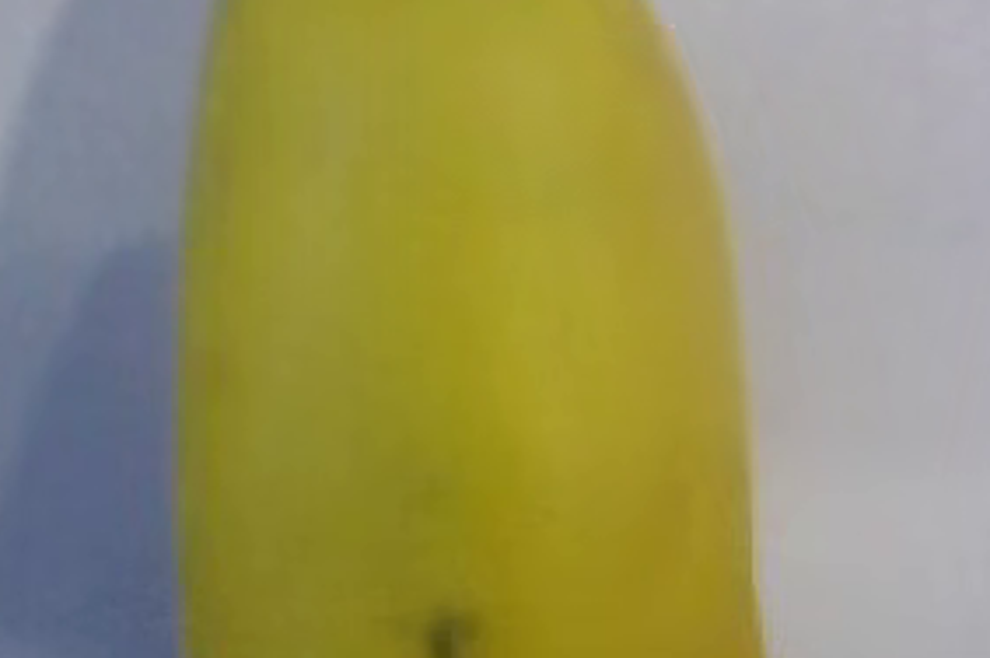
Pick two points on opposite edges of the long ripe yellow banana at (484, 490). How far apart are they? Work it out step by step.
Real size ~ 3.1 cm
Edge pixels: (183, 507), (745, 477)
Size in the image = sqrt((745 - 183)**2 + (507 - 477)**2) = 563 px
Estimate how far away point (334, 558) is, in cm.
8.4
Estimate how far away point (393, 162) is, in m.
0.082
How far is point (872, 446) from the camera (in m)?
0.144
